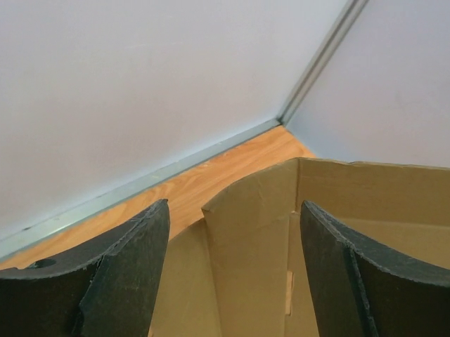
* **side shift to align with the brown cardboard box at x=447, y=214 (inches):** 5.1 right
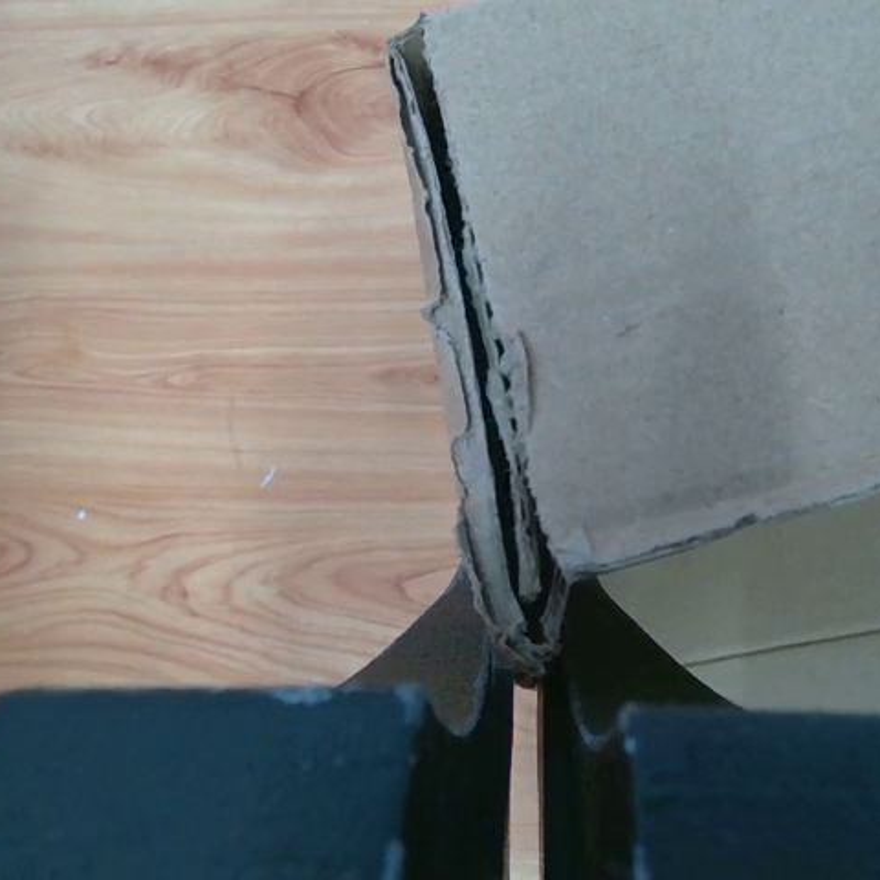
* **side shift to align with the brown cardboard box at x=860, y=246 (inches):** 1.2 right
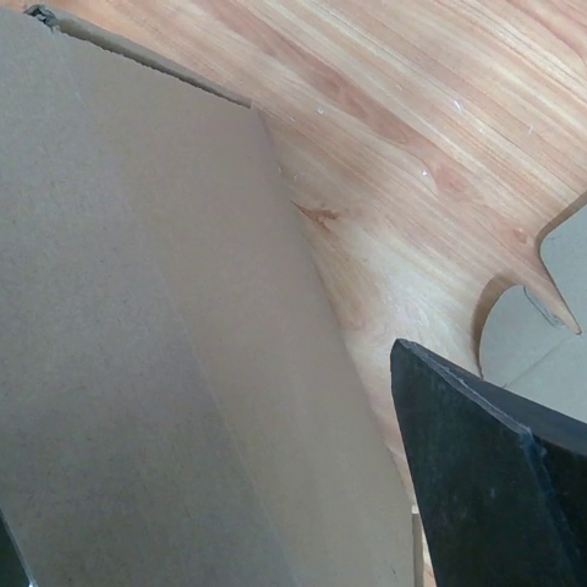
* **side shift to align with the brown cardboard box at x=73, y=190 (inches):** 1.2 left
